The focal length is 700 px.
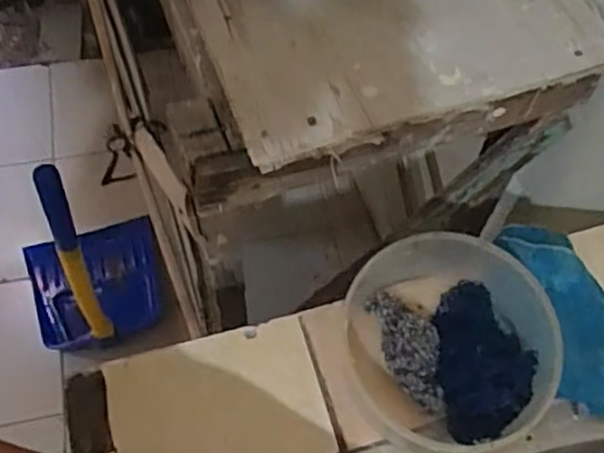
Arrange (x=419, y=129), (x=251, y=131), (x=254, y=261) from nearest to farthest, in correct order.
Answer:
(x=251, y=131)
(x=419, y=129)
(x=254, y=261)

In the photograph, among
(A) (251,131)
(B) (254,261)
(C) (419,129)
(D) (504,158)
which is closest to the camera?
(A) (251,131)

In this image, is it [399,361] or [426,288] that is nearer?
[399,361]

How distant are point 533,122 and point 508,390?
0.280m

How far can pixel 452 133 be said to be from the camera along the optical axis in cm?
64.7

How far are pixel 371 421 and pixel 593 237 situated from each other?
0.968ft

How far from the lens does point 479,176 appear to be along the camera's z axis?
2.450 ft

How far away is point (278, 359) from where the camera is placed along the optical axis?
0.600 m

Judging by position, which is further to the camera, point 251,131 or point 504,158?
point 504,158

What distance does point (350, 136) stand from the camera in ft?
1.829

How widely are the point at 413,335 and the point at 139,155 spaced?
68.3cm

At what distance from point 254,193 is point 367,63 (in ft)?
0.484

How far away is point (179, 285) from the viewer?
119.7cm

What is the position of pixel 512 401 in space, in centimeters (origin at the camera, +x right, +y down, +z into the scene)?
(16.6, 13.7, 55.0)

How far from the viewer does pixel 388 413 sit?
574 millimetres

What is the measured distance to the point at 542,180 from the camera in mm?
897

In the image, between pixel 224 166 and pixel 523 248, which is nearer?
pixel 224 166

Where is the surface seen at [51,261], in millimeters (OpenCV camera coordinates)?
(-535, 74, 1532)

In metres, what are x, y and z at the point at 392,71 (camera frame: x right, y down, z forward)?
(0.078, -0.133, 0.591)

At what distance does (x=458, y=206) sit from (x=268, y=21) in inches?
12.02

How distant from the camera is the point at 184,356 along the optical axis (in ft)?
1.935

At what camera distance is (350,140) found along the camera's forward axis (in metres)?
0.560

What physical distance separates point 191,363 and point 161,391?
0.032m
